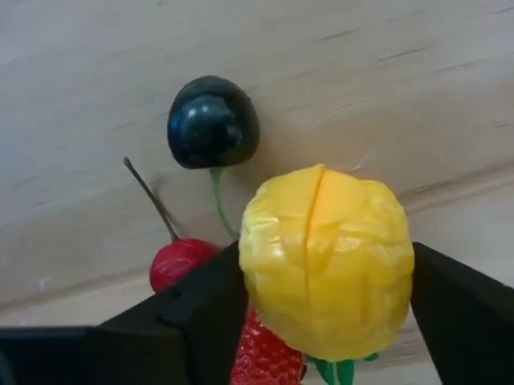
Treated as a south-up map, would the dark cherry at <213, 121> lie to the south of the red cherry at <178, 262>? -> yes
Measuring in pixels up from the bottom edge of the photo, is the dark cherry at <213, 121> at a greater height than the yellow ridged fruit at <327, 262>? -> yes
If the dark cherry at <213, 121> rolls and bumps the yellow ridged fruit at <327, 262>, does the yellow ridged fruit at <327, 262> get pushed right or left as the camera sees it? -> right
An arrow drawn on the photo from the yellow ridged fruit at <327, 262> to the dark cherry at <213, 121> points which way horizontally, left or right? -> left
